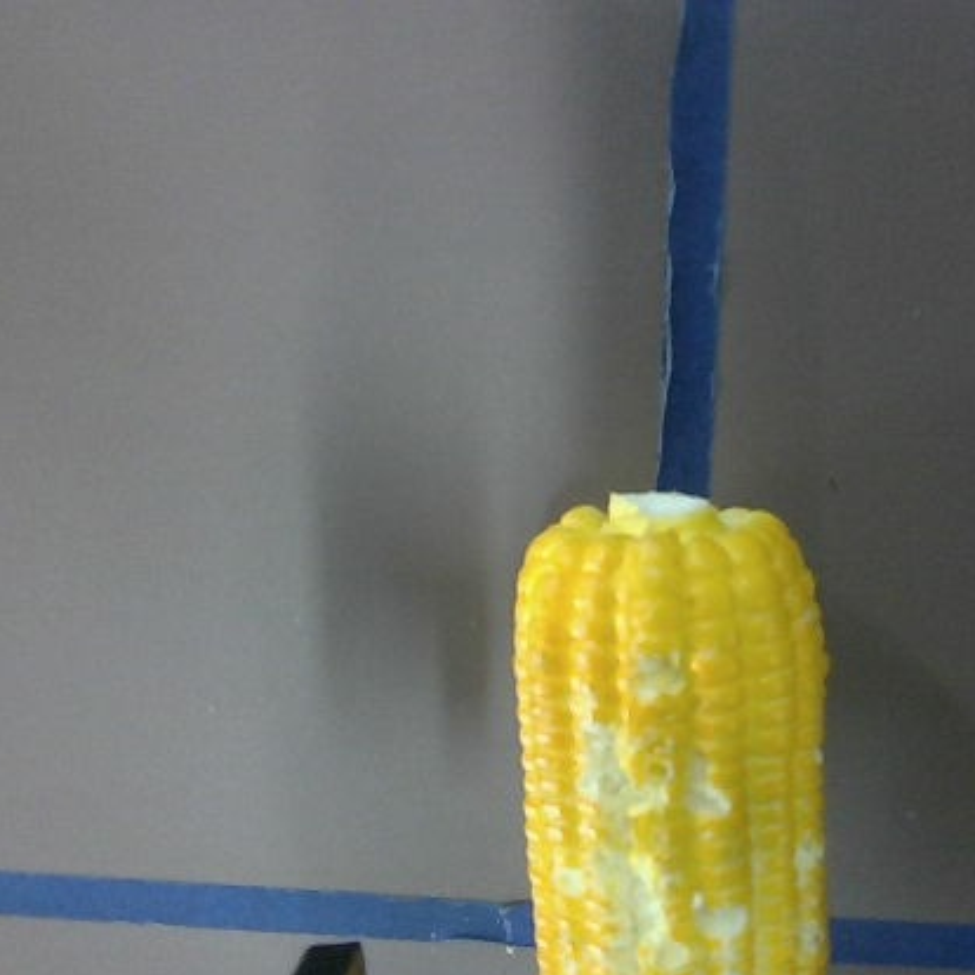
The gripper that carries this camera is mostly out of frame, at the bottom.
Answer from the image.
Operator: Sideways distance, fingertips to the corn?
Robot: 3 millimeters to the left
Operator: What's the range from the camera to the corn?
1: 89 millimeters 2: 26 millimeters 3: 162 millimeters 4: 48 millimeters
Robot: 3
